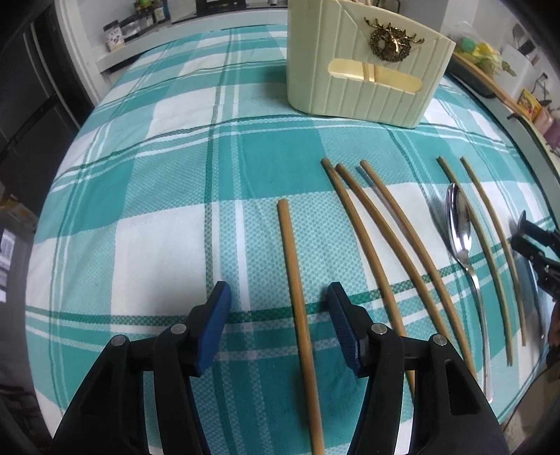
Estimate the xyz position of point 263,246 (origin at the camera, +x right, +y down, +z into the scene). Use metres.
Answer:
(-0.009, 0.009, 0.132)

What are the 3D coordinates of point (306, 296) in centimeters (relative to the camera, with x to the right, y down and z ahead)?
(1.6, 3.7, 11.9)

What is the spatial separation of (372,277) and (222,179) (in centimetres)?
12.4

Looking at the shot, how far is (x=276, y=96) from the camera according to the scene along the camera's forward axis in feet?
0.67

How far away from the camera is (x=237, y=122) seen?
18.3cm

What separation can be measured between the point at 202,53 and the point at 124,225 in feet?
1.24

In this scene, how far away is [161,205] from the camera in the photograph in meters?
0.14

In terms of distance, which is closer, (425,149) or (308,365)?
(308,365)

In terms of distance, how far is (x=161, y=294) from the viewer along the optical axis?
117 mm

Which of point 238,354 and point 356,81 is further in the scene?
point 356,81

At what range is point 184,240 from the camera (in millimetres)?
133

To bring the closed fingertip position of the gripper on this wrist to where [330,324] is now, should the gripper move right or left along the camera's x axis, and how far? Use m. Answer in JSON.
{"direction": "right", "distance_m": 0.030}

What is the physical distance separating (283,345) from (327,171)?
0.406 ft

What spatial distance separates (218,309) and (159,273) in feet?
0.18

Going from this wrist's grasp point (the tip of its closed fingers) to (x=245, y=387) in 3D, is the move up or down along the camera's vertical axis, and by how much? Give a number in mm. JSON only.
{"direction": "down", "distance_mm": 51}

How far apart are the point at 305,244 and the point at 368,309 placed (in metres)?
0.06

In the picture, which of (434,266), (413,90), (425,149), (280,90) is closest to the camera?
(434,266)

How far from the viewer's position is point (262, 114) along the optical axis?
188 millimetres

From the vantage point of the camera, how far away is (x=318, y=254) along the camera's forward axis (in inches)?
5.10

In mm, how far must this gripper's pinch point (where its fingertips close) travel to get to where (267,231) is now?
36

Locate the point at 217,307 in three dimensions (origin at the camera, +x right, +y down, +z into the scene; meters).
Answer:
(-0.029, 0.036, 0.095)

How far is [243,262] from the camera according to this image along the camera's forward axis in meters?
0.13

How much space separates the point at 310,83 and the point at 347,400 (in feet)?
0.78

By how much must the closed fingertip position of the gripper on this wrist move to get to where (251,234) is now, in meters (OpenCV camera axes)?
(-0.017, -0.033, 0.005)

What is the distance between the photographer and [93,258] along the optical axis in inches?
4.93

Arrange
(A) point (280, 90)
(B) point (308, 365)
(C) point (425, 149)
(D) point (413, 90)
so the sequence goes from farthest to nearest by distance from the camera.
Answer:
(A) point (280, 90)
(C) point (425, 149)
(D) point (413, 90)
(B) point (308, 365)

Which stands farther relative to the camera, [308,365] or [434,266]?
[434,266]
